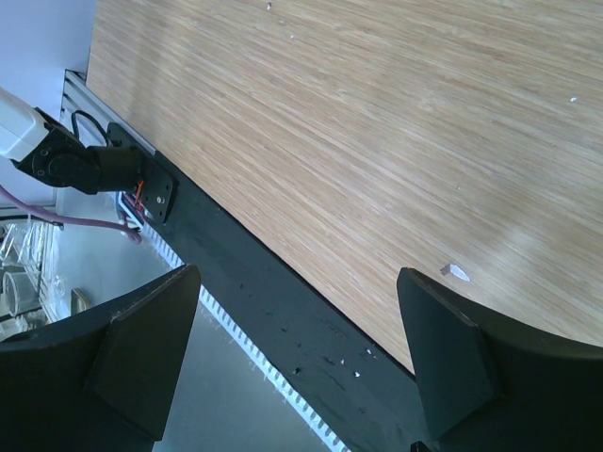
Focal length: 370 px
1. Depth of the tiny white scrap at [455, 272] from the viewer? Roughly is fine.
11in
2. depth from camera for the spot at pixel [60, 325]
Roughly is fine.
3in
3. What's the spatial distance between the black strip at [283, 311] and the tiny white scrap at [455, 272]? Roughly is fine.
7in
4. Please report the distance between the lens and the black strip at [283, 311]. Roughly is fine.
15in
